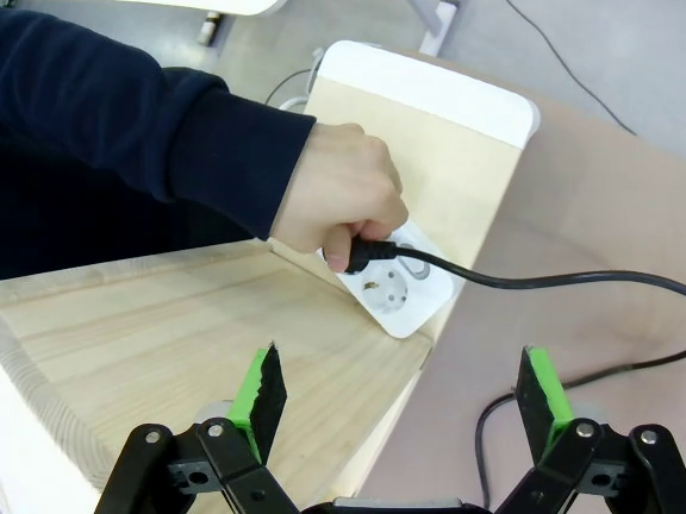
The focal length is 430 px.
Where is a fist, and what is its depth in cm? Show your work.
Position in the image: (342, 195)
Endpoints: (321, 247), (378, 138)
Apparent size = √((378 - 321)² + (247 - 138)²) = 123 px
Physical size ≈ 7.8 cm
Depth = focal length × physical size / apparent size = 430 × 7.8 / 123 = 27.3 cm
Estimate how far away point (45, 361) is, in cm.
15.3
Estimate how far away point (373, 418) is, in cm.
23.0
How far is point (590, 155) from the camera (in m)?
0.358
